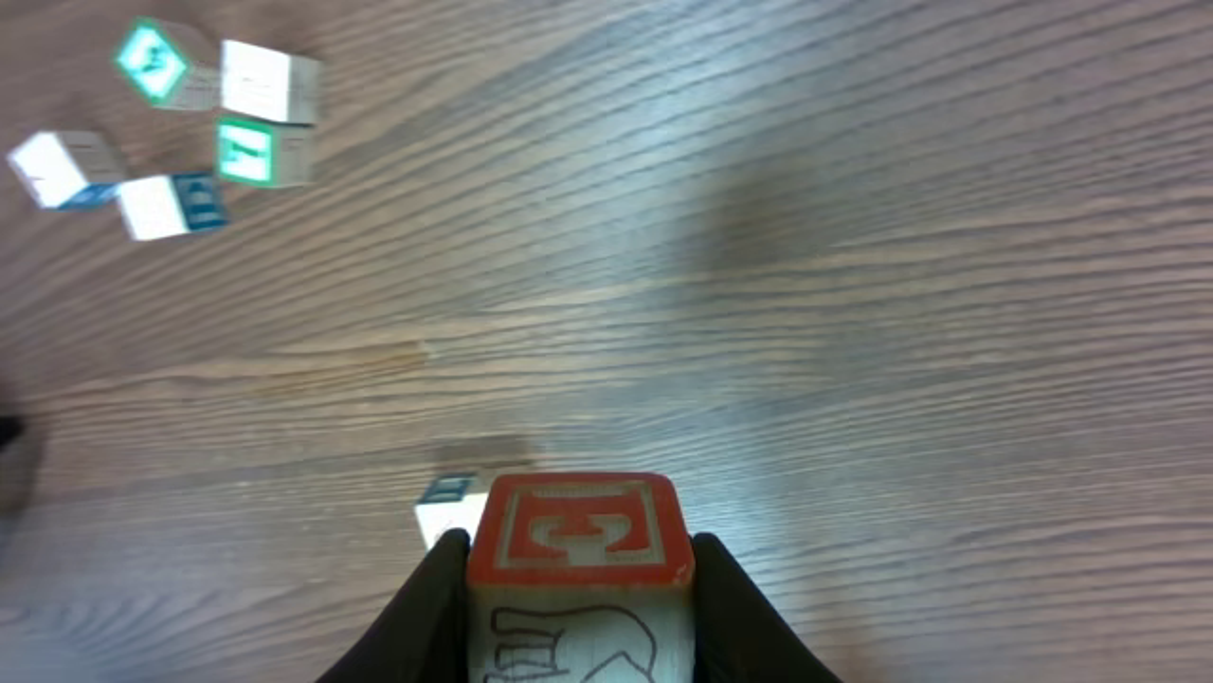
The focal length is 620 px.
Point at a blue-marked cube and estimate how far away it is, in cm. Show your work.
Location: (171, 205)
Endpoints: (168, 176), (177, 234)
Size in pixels = sqrt((177 - 168)^2 + (234 - 176)^2) = 59 px
True size: about 2.9 cm
Depth = focal length * true size / size in pixels = 620 * 2.9 / 59 = 30.5 cm
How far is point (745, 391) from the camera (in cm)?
32.0
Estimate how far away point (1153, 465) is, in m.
0.294
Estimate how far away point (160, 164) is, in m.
0.339
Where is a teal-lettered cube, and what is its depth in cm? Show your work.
Location: (262, 150)
Endpoints: (259, 184), (267, 124)
Size in pixels = sqrt((267 - 259)^2 + (184 - 124)^2) = 61 px
True size: about 2.9 cm
Depth = focal length * true size / size in pixels = 620 * 2.9 / 61 = 29.5 cm
